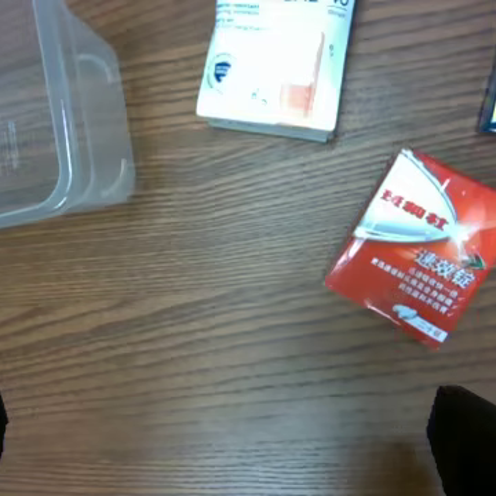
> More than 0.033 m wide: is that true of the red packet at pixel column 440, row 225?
yes
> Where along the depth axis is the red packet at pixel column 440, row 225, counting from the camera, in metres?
0.234 m
